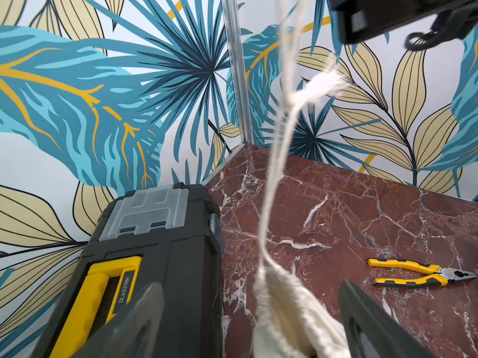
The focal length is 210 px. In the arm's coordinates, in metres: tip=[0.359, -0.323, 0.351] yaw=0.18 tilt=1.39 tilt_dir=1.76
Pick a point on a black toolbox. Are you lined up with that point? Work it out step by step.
Black toolbox: pixel (151, 244)
Where the gripper would land if lowered straight down: below the image
Gap right in the image ≈ -0.157 m
Gap up in the image ≈ 0.138 m
Image right, in the arm's axes = (cos(yaw), sin(yaw)) = (cos(0.18), sin(0.18)) = (0.984, 0.179)
Image up, in the arm's axes = (-sin(yaw), cos(yaw)) = (-0.179, 0.984)
Move = gap right × image right + gap up × image up = -0.157 × (0.984, 0.179) + 0.138 × (-0.179, 0.984) = (-0.179, 0.108) m
New position = tip + move = (0.359, -0.323) + (-0.179, 0.108) = (0.180, -0.215) m
Length of the move = √((-0.179)² + 0.108²) = 0.209 m
Lined up (within 0.02 m)? 0.209 ≥ 0.02, so no
